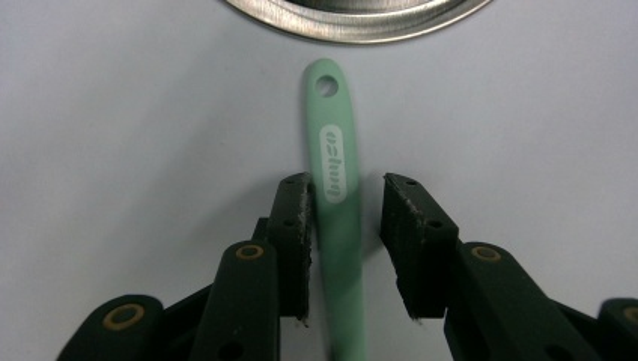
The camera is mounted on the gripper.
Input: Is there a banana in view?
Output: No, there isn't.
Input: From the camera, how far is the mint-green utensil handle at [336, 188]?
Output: Roughly 4.4 inches from the viewpoint.
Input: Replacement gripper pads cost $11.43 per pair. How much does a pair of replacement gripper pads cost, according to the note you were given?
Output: $11.43 per pair
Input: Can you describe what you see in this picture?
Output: Two dark gripper jaws are on either side of a light green handle on a pale surface, with part of a round metal rim at the top.
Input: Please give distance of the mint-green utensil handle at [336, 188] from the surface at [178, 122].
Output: Straight line: 2.3 inches.
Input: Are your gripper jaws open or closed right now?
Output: My gripper jaws are open.
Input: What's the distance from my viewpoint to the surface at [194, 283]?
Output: Somewhere near 4.6 inches.
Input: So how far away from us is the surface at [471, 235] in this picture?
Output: Approximately 4.6 inches.
